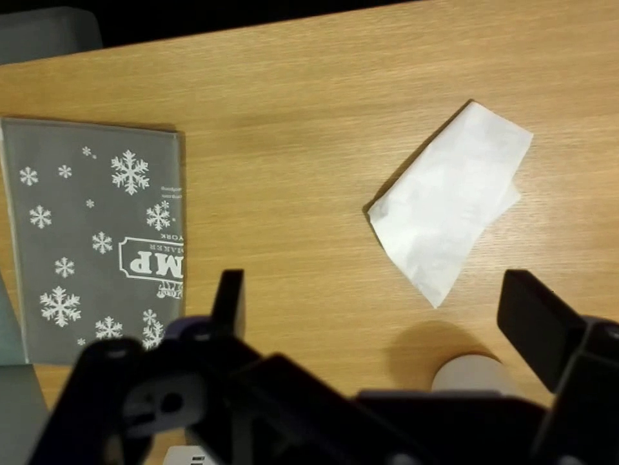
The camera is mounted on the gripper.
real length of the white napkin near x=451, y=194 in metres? 0.167 meters.
